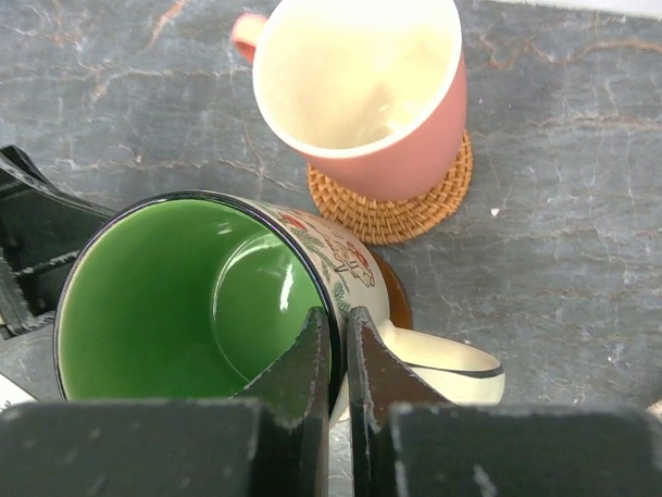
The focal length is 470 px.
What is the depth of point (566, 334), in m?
0.242
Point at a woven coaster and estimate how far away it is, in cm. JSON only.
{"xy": [384, 222], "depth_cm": 27.3}
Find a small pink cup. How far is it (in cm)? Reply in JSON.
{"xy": [359, 67], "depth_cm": 23.1}
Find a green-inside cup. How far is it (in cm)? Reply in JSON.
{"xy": [192, 293], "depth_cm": 20.1}
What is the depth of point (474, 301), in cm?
25.8
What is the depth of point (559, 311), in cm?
24.4
